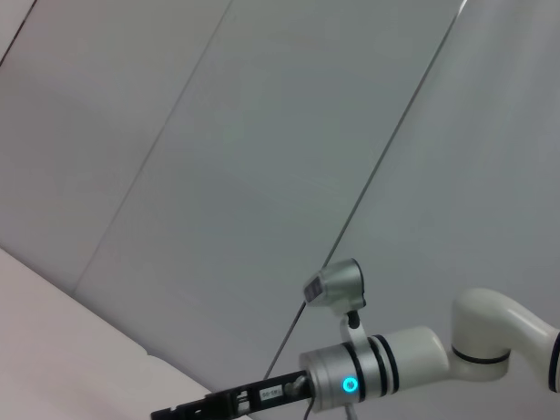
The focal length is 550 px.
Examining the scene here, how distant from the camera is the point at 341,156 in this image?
0.906 meters

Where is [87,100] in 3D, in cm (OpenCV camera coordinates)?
(-36.0, -20.5, 104.7)

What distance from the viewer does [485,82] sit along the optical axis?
86.0 centimetres

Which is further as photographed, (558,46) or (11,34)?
(11,34)

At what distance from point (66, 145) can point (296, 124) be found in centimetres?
44.4

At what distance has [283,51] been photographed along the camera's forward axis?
3.133 feet

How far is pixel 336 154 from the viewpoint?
2.980 feet

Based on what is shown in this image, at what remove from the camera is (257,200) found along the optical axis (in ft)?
3.064

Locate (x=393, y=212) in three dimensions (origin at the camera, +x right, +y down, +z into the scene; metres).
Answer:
(0.178, 0.004, 0.872)

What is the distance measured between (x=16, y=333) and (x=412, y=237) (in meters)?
0.571

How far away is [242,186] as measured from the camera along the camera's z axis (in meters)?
0.944

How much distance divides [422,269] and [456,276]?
0.050m

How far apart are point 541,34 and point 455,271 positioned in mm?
379

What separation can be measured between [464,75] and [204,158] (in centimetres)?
44.6

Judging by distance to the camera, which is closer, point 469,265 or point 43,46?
point 469,265

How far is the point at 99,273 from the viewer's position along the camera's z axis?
990 mm

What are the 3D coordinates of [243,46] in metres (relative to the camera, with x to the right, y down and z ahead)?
(-0.064, -0.287, 0.977)

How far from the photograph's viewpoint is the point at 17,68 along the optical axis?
1.093 metres

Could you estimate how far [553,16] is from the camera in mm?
844

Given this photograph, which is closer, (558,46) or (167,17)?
(558,46)

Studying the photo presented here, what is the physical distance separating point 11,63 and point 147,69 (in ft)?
0.969
